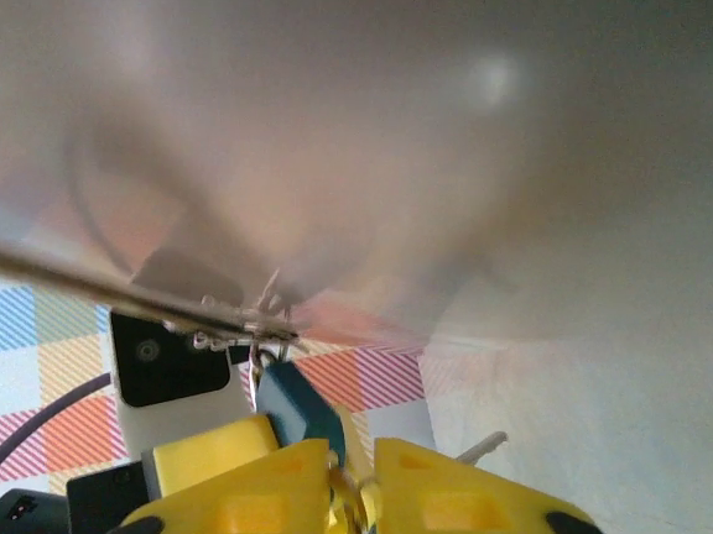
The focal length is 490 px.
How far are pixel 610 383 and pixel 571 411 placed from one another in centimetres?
4.4

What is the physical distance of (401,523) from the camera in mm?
62

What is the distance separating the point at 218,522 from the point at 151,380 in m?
0.13

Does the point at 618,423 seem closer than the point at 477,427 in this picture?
Yes

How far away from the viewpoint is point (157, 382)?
18.0 centimetres

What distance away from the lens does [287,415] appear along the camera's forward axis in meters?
0.11

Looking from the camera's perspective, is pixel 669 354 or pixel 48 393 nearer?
pixel 669 354

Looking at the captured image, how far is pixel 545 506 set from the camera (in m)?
0.07

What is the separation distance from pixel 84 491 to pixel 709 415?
7.81 inches

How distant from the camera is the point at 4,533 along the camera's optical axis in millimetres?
193

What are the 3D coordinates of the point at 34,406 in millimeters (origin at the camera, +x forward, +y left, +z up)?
(647, 443, -192)

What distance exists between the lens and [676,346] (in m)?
0.16

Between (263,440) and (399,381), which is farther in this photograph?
(399,381)

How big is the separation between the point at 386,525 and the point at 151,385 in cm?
14.3

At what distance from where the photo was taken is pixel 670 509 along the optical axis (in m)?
0.18

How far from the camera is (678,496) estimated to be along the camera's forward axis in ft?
0.56

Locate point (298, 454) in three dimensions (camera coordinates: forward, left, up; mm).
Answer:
(80, 10, -31)
